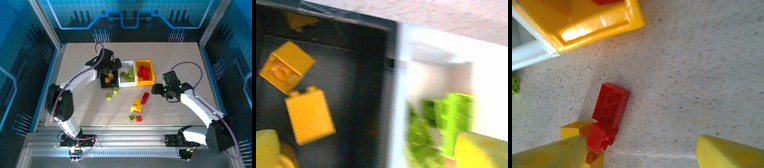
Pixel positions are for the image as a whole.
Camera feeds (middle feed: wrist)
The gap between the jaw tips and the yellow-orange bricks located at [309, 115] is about 0.095 metres.
